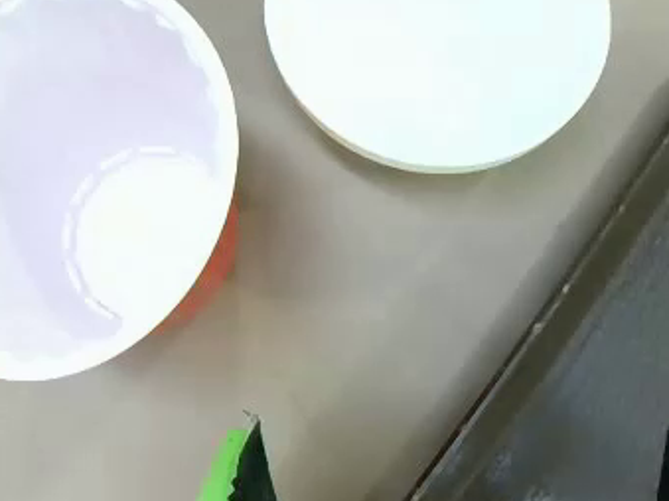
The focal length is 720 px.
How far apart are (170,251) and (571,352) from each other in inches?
5.90

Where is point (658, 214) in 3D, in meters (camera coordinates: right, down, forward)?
(0.122, -0.014, 0.252)

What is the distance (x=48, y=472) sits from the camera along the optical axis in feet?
0.820

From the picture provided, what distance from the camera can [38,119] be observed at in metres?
0.211

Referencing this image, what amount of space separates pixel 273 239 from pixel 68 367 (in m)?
0.119

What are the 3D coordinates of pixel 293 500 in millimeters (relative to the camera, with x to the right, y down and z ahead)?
(-17, 88, 245)

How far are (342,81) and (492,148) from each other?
5.1cm

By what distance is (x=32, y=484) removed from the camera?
25.0cm

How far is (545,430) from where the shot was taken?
240mm

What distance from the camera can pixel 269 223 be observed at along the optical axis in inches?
10.28

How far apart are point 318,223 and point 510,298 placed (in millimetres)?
75

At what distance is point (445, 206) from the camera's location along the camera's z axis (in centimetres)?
26.0

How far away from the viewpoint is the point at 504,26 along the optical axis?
0.218 m

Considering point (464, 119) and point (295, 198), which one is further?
point (295, 198)

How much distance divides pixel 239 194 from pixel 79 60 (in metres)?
0.085

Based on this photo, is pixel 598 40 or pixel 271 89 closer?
pixel 598 40

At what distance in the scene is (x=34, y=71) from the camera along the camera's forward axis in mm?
192

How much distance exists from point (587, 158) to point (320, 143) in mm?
102

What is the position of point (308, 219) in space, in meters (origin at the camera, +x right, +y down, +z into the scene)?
(-0.010, -0.011, 0.260)

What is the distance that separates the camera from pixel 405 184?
0.857ft
